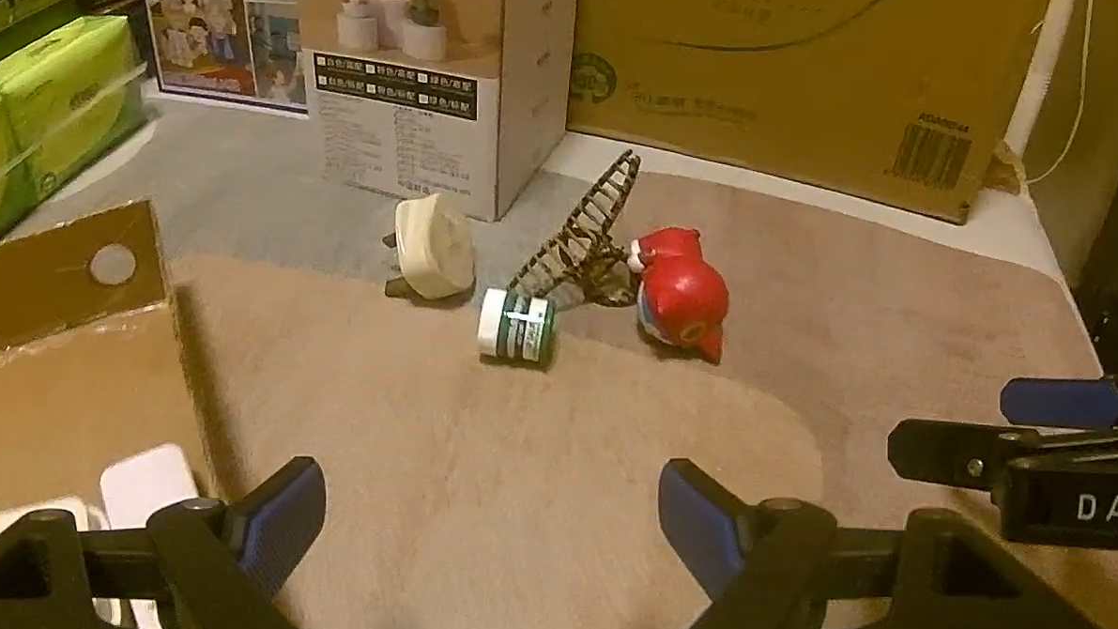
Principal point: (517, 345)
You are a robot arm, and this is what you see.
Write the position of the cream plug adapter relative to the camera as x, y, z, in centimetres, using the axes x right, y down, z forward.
-3.0, -2.2, 34.0

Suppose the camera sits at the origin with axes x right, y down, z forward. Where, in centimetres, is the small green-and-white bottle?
1.0, 1.8, 31.8

